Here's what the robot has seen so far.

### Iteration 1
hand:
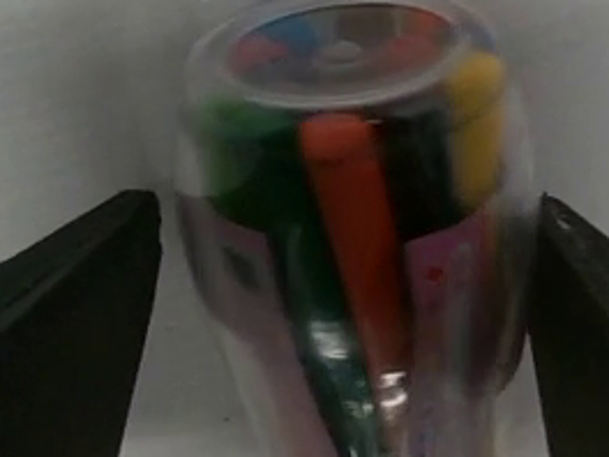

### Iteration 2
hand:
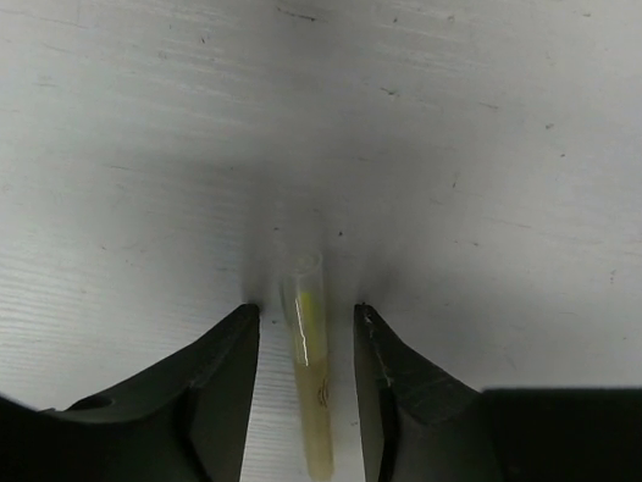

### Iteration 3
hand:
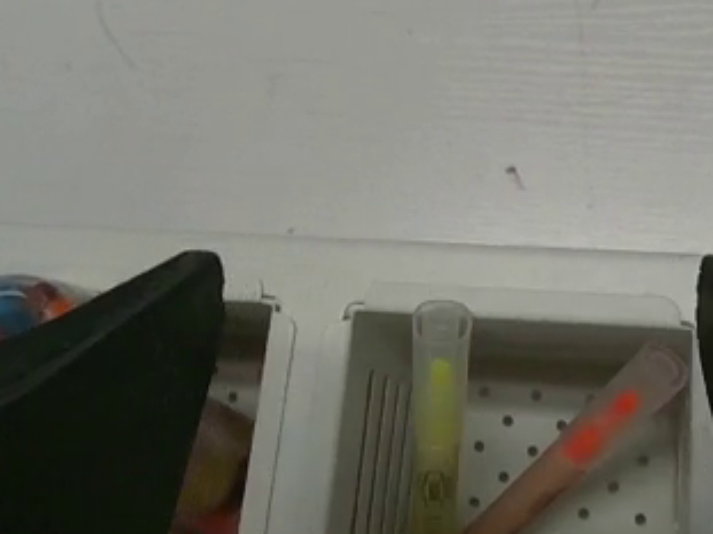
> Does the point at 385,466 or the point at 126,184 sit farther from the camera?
the point at 126,184
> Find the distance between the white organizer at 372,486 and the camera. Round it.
21 centimetres
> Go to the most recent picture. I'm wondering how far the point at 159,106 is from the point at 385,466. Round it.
22 centimetres
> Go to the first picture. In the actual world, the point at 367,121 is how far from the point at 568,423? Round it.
5 centimetres
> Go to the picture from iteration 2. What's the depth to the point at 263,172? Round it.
12 centimetres
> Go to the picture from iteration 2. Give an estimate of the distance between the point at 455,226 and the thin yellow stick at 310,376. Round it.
7 centimetres
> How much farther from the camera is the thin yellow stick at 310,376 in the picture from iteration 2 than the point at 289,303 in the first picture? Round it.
4 centimetres
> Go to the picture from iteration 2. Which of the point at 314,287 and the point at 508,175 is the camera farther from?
the point at 314,287
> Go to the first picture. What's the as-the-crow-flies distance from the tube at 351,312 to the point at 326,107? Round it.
3 centimetres
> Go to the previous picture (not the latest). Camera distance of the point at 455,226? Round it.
13 centimetres
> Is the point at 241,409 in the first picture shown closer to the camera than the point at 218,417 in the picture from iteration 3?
yep
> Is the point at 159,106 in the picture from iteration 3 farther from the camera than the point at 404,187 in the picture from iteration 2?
yep
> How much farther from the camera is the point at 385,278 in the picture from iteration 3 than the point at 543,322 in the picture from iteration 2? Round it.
5 centimetres
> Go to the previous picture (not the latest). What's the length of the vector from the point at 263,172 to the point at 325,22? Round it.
4 centimetres
